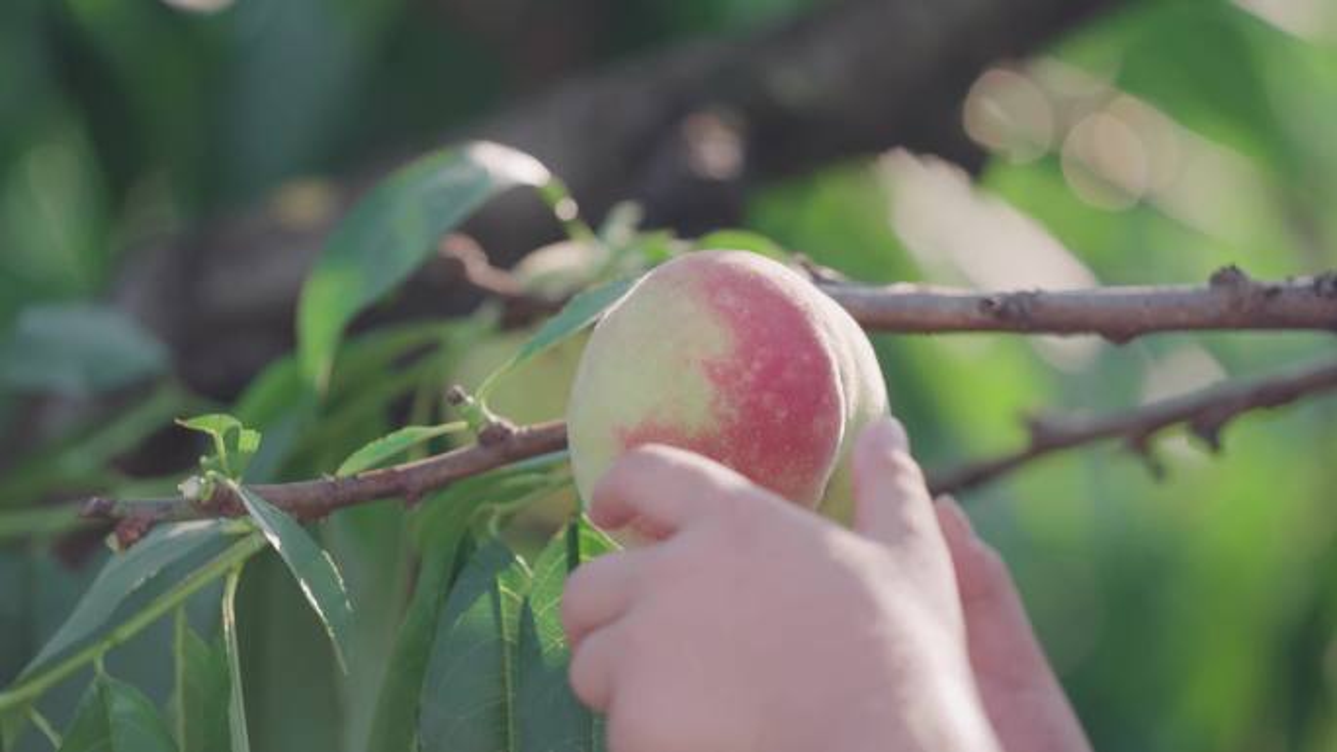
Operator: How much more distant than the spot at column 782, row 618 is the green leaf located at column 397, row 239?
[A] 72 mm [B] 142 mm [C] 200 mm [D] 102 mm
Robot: [C] 200 mm
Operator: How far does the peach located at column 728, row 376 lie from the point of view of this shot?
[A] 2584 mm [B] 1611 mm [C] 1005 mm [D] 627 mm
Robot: [D] 627 mm
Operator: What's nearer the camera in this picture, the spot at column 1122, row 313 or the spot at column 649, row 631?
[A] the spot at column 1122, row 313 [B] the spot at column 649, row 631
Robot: [B] the spot at column 649, row 631
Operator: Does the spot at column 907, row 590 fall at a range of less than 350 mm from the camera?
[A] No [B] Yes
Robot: [A] No
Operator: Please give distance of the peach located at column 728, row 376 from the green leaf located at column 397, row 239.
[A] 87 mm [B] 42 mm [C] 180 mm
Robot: [C] 180 mm
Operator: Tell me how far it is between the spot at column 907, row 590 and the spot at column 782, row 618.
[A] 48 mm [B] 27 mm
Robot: [B] 27 mm
